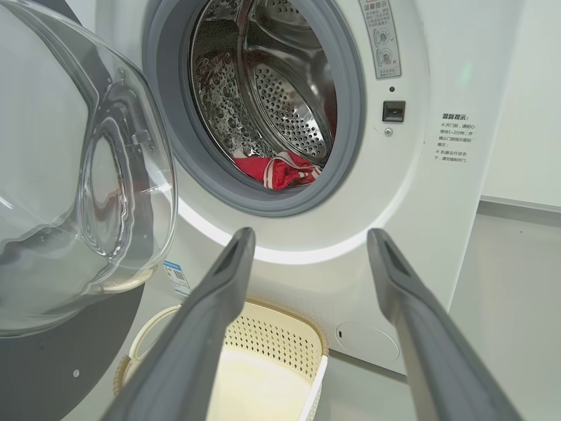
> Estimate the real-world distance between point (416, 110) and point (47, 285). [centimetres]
35.0 centimetres
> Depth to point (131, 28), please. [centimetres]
39.6 centimetres
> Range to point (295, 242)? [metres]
0.444 metres
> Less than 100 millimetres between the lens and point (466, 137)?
No
